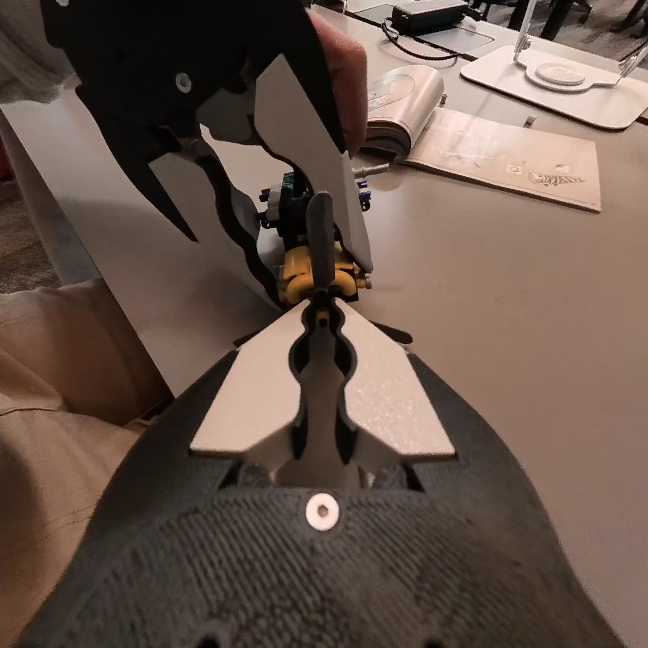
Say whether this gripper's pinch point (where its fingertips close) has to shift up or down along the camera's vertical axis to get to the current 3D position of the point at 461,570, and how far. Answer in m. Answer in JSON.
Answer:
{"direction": "down", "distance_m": 0.053}

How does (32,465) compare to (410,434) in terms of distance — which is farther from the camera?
(32,465)

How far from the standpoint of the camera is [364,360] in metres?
0.09

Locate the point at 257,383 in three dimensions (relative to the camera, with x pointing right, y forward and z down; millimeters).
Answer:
(-20, 82, 18)

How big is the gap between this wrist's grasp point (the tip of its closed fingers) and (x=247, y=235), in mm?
57

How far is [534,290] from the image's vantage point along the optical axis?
0.21 m

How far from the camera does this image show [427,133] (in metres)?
0.31

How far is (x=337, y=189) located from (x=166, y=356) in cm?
14.9

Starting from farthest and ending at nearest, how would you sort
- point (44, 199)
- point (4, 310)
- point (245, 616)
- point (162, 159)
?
point (44, 199), point (4, 310), point (162, 159), point (245, 616)

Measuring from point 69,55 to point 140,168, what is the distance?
0.04 meters

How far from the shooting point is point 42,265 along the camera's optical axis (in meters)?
1.12

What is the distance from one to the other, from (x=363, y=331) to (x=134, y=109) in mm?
131

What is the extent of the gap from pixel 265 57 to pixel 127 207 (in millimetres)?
217

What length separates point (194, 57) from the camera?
10.2 centimetres

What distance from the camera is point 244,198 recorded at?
0.603 ft

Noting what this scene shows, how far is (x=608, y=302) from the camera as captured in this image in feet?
0.67

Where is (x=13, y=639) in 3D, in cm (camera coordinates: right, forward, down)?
(-15.8, 13.8, 16.0)

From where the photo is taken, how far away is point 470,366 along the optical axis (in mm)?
179

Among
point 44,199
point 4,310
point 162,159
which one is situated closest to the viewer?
point 162,159

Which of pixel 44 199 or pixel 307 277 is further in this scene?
pixel 44 199

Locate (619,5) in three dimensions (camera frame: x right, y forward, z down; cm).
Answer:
(306.8, 282.0, -329.9)

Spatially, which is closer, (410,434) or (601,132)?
(410,434)

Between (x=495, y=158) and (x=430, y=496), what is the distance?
1.166ft

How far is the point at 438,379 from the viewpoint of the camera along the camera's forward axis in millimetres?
84

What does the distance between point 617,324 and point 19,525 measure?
40.3 centimetres

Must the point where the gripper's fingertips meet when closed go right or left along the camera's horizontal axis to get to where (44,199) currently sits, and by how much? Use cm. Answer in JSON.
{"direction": "left", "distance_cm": 62.8}

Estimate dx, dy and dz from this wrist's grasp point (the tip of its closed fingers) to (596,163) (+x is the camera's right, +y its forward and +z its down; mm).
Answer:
(288, 134, -155)
